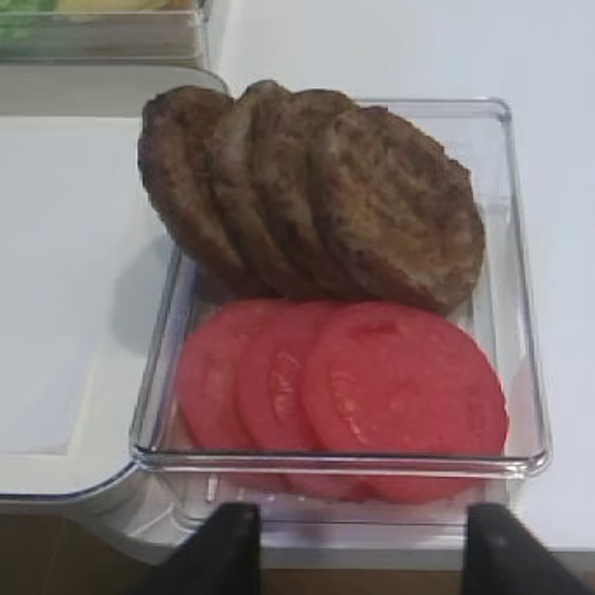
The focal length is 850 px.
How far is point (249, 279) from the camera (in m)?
0.33
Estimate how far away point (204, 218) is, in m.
0.32
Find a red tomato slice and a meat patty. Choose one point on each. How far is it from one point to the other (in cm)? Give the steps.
Red tomato slice: at (397, 381), depth ≈ 31.3 cm
Meat patty: at (397, 216), depth ≈ 34.1 cm
Difference in the image plane ≈ 6.7 cm
Depth difference = 34.1 - 31.3 = 2.8 cm
Total distance = sqrt(difference in the image plane^2 + depth difference^2) = sqrt(6.7^2 + 2.8^2) = 7.3 cm
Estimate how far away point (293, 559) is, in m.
0.31
